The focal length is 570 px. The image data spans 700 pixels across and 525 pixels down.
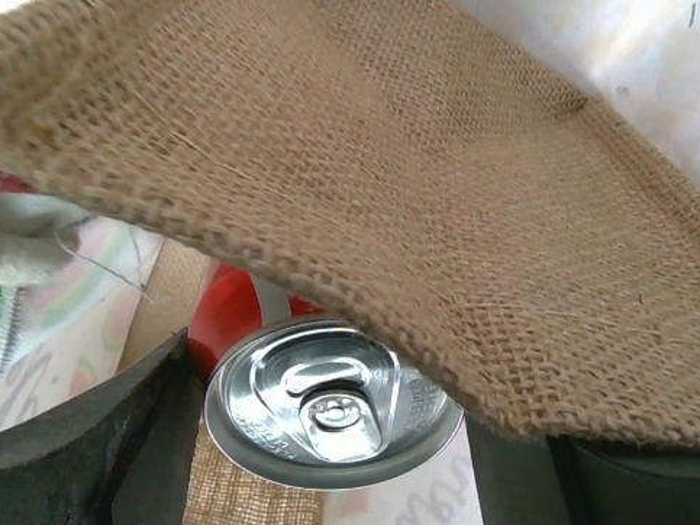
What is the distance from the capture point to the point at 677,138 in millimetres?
208

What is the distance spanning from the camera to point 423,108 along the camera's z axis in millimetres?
153

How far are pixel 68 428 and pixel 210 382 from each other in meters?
0.030

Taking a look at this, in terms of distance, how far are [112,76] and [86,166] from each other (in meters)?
0.019

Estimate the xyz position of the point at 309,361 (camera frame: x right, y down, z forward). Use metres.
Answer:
(-0.008, 0.019, 0.107)

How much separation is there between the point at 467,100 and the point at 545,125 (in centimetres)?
3.4

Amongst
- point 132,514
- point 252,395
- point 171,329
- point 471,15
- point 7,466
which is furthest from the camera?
point 171,329

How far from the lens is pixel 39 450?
72 millimetres

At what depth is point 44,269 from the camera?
0.293 feet

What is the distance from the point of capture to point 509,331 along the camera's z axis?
0.094 metres

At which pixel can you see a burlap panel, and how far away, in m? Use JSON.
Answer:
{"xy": [368, 183], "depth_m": 0.102}

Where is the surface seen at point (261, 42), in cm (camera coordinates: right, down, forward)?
(-1.7, -4.2, 10.7)

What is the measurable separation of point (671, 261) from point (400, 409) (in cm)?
6.6

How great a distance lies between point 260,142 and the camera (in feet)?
0.273

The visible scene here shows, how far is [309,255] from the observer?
67 mm

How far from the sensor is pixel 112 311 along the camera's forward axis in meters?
0.254

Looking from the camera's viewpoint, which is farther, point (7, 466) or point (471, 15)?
point (471, 15)

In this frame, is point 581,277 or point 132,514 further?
point 581,277
